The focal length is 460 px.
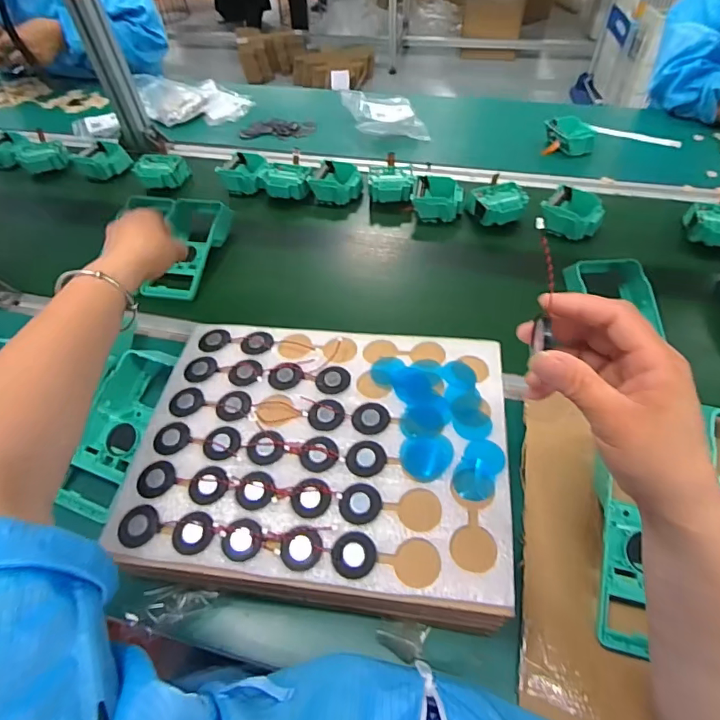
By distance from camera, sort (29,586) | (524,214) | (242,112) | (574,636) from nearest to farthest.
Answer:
(29,586)
(574,636)
(524,214)
(242,112)

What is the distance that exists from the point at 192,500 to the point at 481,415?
0.263 metres

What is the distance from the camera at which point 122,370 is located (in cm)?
52.6

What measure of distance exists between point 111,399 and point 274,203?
467 millimetres

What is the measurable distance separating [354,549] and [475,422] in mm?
153

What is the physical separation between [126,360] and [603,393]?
486mm

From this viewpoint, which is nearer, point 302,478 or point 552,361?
point 552,361

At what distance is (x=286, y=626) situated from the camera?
40.8 centimetres

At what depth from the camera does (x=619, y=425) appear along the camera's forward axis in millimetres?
248

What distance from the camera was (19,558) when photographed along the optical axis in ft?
0.815

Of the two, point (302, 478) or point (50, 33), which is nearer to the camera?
point (302, 478)

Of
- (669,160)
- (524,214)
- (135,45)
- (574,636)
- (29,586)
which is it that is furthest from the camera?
(135,45)

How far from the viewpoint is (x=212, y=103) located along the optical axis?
1067 mm

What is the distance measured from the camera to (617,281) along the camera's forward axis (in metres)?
0.629

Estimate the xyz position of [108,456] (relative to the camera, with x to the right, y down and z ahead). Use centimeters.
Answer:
(-26.8, 10.3, 49.5)

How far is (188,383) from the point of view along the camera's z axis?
0.467 metres

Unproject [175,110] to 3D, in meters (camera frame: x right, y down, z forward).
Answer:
(-0.408, -0.551, 1.026)

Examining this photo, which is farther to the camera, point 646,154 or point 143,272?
point 646,154

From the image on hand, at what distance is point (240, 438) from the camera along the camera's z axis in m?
0.422

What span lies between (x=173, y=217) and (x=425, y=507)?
0.596 meters

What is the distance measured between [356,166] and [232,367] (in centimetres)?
49.5

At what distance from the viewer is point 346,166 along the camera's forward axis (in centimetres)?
81.4

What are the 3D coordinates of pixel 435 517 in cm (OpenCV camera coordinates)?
(6.0, 12.5, 36.9)
